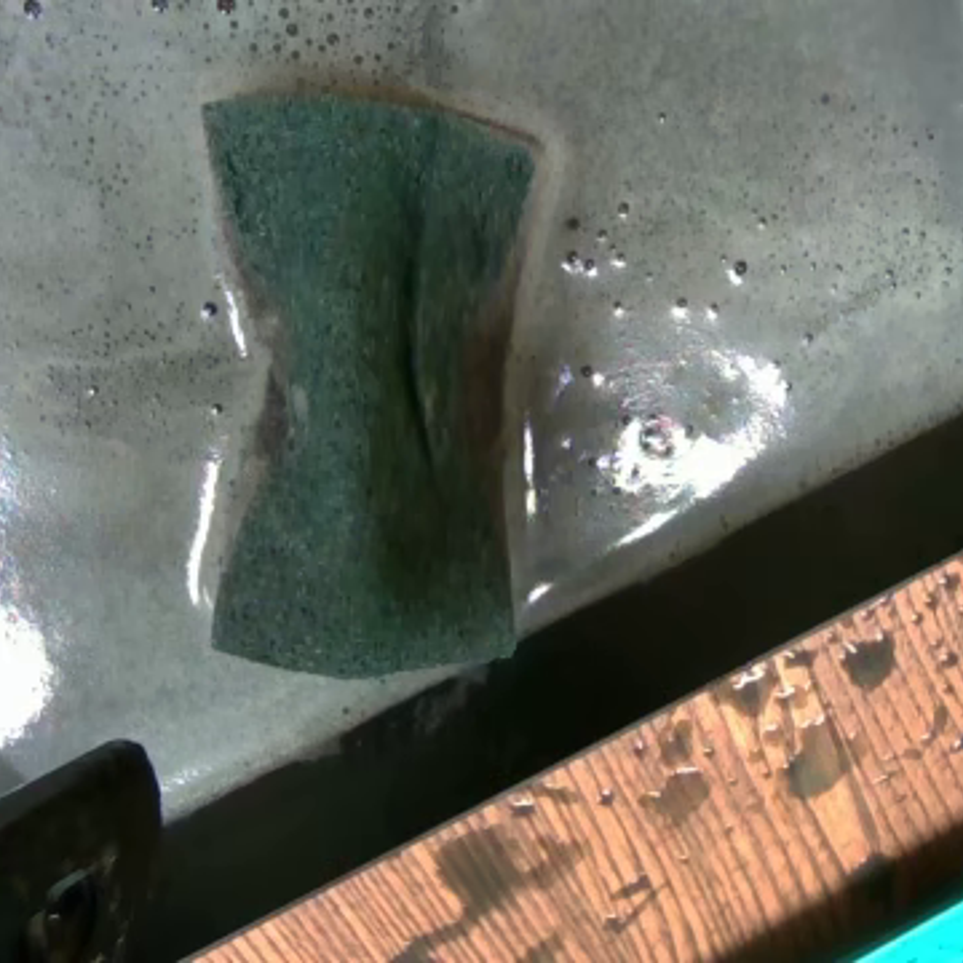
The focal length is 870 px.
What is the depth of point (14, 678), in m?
0.16
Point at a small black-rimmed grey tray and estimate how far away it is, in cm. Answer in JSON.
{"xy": [843, 161], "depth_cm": 16.5}
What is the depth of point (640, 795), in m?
0.20
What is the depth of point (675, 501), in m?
0.18
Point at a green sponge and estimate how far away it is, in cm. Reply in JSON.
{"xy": [370, 375], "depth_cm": 13.2}
